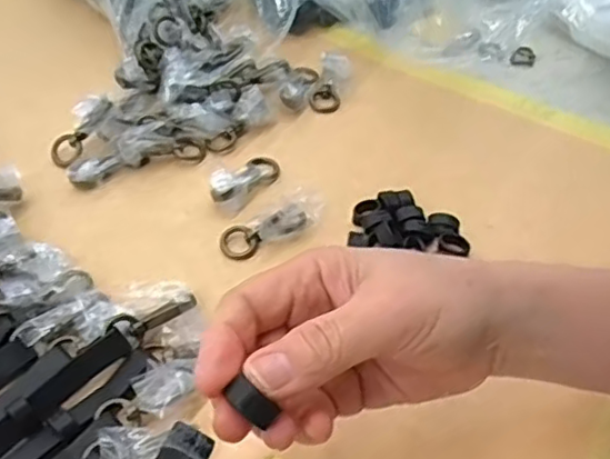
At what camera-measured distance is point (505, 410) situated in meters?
0.360

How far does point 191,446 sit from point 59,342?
183 millimetres

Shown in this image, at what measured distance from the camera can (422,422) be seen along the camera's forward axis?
0.355 metres

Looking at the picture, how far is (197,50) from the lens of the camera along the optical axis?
52.6cm

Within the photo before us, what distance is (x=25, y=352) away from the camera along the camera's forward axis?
0.368m

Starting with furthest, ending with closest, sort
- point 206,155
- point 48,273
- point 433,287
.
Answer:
point 206,155 → point 48,273 → point 433,287

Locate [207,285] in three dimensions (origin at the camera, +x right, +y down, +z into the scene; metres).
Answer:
(-0.061, 0.034, 0.416)

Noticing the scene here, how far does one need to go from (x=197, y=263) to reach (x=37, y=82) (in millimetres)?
240

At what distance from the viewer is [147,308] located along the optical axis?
1.245 ft

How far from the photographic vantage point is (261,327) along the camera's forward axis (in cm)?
27.3

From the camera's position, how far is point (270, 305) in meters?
0.274

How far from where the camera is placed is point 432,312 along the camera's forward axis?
26.0cm

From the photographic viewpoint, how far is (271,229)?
1.385 feet

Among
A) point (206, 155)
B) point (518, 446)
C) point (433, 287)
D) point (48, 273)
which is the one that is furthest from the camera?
point (206, 155)

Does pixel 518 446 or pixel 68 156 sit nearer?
pixel 518 446

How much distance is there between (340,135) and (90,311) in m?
0.229

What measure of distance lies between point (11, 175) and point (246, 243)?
157mm

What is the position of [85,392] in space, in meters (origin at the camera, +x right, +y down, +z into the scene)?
(-0.118, 0.088, 0.359)

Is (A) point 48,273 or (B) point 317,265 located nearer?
(B) point 317,265

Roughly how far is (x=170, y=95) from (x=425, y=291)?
0.974 ft

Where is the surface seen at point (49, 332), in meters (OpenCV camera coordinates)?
(-0.143, 0.058, 0.374)

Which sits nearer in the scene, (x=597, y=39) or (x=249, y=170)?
(x=249, y=170)

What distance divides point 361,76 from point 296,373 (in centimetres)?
35.0
